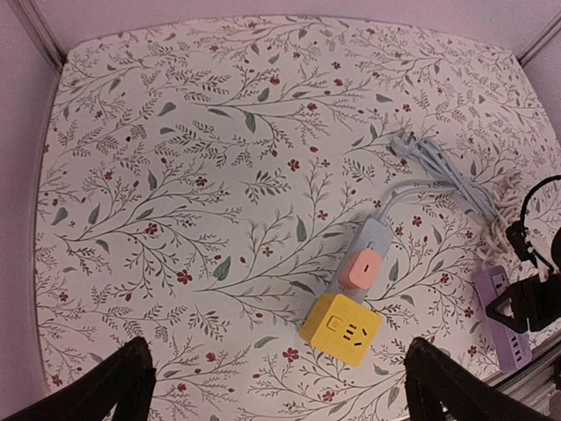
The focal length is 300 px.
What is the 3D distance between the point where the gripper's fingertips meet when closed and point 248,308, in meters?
0.269

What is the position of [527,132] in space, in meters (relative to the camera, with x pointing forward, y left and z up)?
(0.502, -0.567, 0.168)

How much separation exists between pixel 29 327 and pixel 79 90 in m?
0.388

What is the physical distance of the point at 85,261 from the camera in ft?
1.115

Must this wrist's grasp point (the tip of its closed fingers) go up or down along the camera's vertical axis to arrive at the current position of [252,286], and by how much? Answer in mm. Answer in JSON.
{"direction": "down", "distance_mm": 46}

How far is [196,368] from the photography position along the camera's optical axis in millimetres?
320

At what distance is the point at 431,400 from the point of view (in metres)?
0.076

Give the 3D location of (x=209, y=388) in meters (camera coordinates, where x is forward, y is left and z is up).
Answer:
(0.315, 0.084, -0.223)

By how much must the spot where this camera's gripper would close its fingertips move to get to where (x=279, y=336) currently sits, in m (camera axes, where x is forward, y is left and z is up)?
(0.250, -0.002, -0.107)

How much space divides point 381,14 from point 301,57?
230 mm

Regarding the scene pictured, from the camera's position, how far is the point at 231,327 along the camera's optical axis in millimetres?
340

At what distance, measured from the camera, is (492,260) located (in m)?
0.402

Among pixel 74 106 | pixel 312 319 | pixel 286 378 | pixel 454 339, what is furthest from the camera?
pixel 74 106

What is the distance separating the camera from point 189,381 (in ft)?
1.030

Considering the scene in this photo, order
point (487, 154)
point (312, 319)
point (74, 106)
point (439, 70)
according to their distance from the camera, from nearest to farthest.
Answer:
point (312, 319)
point (74, 106)
point (487, 154)
point (439, 70)

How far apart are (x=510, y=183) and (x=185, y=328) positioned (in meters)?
0.601

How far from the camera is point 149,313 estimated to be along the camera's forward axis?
333 mm

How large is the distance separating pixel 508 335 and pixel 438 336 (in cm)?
11.1

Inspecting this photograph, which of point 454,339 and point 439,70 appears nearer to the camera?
point 454,339

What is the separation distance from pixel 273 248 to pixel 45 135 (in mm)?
425

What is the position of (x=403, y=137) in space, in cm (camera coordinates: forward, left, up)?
(43.1, -19.7, 10.7)

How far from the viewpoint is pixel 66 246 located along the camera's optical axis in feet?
1.121

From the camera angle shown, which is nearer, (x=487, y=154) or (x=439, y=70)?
(x=487, y=154)

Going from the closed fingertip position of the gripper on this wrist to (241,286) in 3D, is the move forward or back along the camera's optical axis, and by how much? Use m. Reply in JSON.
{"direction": "forward", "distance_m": 0.264}

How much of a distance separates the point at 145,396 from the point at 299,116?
411 mm

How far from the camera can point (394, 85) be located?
0.476 m

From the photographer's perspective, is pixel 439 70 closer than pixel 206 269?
No
